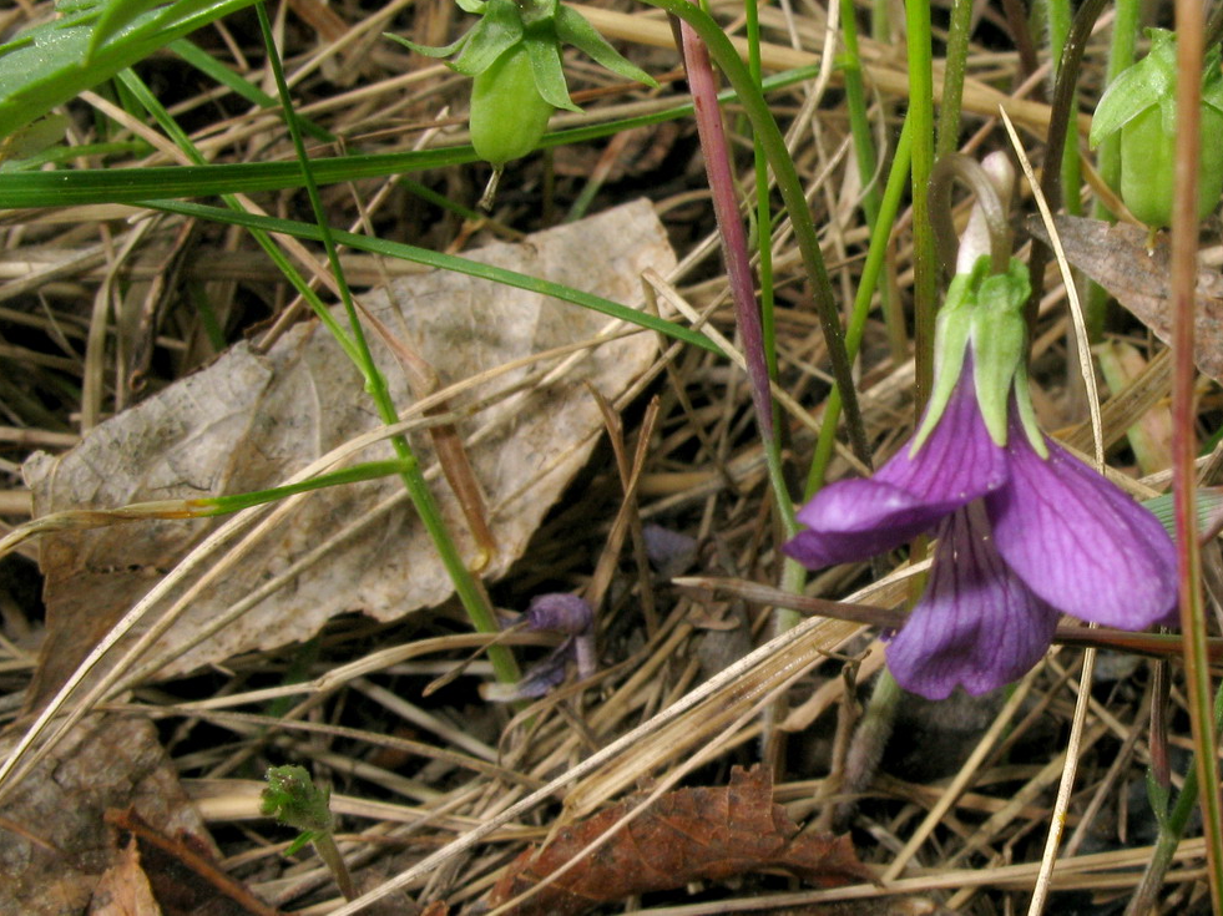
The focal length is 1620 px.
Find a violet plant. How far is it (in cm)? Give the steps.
Location: (994, 500)
Edges: (955, 156), (1012, 679)
Size in the image = sqrt((1012 - 955)^2 + (679 - 156)^2) = 526 px
Real size: about 2.2 cm
Distance from the camera = focal length * real size / size in the image = 1620 * 2.2 / 526 = 6.8 cm
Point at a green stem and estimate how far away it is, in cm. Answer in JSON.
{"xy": [923, 146], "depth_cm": 7.9}
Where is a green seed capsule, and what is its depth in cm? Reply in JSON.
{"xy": [1158, 163], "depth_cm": 8.2}
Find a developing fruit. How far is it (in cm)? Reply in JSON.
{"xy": [1158, 131], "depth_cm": 8.2}
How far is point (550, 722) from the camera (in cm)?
10.1
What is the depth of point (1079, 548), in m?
0.07
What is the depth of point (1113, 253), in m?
0.10
